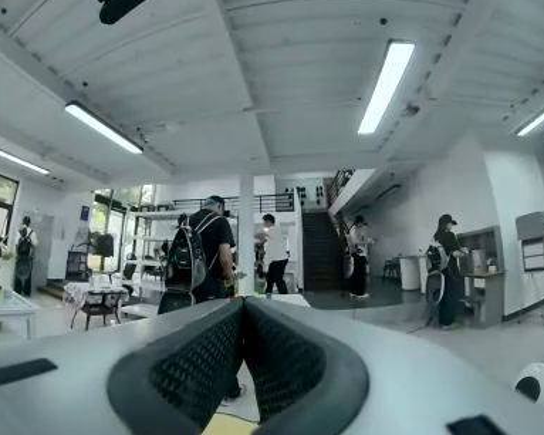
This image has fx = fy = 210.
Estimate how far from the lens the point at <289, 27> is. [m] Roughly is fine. Roughly 1.32m.
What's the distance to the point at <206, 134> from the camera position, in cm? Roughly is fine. Roughly 277cm.
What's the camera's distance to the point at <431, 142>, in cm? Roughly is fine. Roughly 309cm.
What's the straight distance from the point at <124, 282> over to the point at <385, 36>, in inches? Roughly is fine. Roughly 181in.
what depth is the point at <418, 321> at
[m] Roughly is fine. Roughly 2.86m.
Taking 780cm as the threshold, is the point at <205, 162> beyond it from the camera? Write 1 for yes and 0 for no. 0
